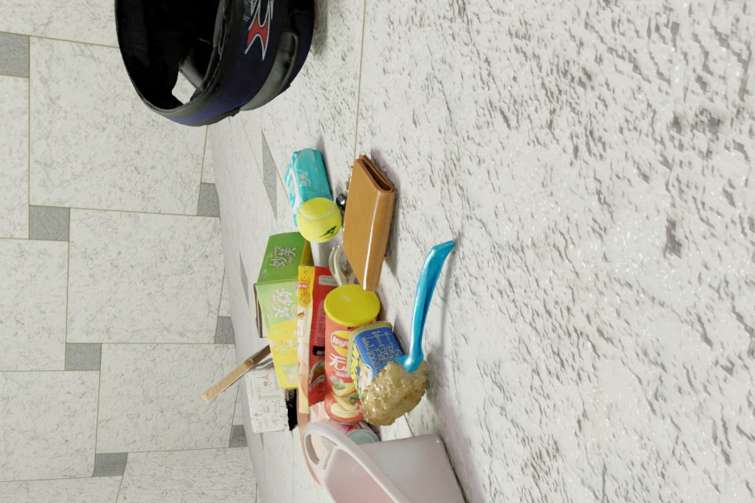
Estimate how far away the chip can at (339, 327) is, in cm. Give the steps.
Opposite edges: (351, 284), (351, 423)
Actual span parallel to the image plane: about 19.1 cm
Span in the image = 423 - 284 = 139 px
Focal length: about 740 px
Distance = focal length * actual span / span in the image = 740 * 19.1 / 139 = 101.7 cm
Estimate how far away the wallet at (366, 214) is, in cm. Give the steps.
Opposite edges: (377, 166), (357, 280)
Actual span parallel to the image plane: about 13.7 cm
Span in the image = sqrt((377 - 357)^2 + (280 - 166)^2) = 116 px
Distance = focal length * actual span / span in the image = 740 * 13.7 / 116 = 87.4 cm
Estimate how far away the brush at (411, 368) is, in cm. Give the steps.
Opposite edges: (454, 241), (367, 423)
Actual span parallel to the image plane: about 20.5 cm
Span in the image = sqrt((454 - 367)^2 + (423 - 241)^2) = 202 px
Distance = focal length * actual span / span in the image = 740 * 20.5 / 202 = 75.1 cm
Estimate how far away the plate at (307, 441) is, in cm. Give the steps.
Opposite edges: (300, 388), (321, 485)
Actual span parallel to the image plane: about 17.5 cm
Span in the image = sqrt((321 - 300)^2 + (485 - 388)^2) = 99 px
Distance = focal length * actual span / span in the image = 740 * 17.5 / 99 = 130.8 cm
